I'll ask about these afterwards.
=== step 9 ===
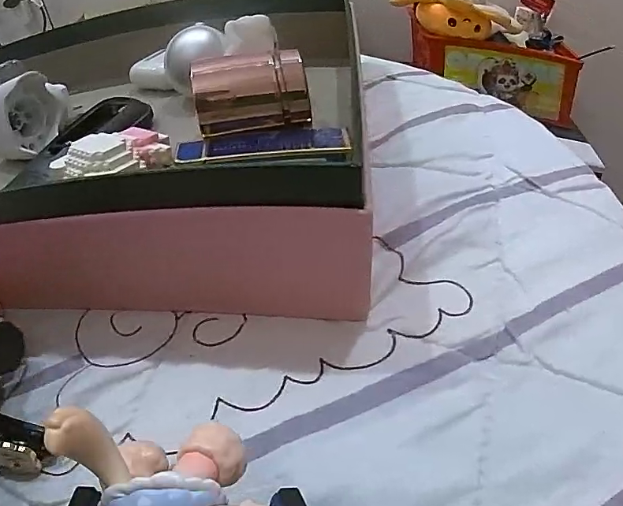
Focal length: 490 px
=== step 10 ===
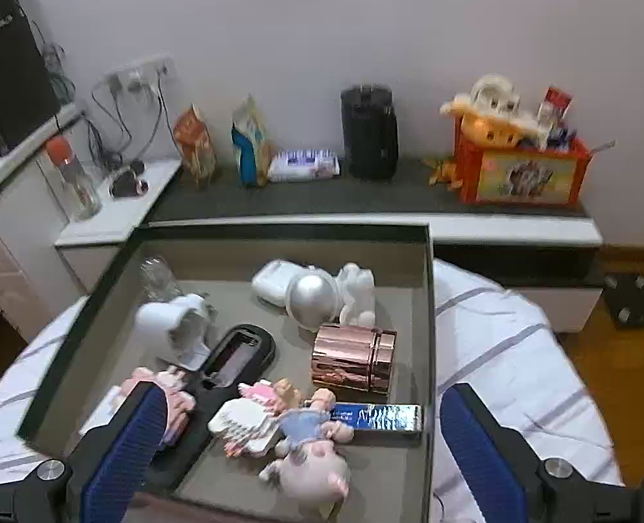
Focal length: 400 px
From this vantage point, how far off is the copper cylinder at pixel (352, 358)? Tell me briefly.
Approximately 24.8 centimetres.

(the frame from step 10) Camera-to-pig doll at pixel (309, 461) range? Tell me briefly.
19.9 centimetres from the camera.

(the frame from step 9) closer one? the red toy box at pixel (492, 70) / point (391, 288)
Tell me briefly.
Should be point (391, 288).

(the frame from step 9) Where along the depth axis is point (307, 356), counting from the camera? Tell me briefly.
Roughly 15.3 centimetres from the viewpoint.

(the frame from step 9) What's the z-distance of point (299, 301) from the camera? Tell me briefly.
15.9 centimetres or so.

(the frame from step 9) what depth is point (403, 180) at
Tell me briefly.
The camera is 21.7 centimetres from point (403, 180).

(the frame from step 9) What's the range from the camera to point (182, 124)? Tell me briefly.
It's roughly 26.7 centimetres from the lens.

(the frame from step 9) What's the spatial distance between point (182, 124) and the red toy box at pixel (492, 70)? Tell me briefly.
It comes to 78.2 centimetres.

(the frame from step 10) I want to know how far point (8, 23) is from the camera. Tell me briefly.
71.7 centimetres, roughly.

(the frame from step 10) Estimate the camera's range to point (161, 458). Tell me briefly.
Somewhere near 23.5 centimetres.

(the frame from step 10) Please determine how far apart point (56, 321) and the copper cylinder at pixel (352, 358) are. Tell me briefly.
I'd say 32.7 centimetres.

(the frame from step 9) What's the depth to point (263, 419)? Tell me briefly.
13.7 centimetres.

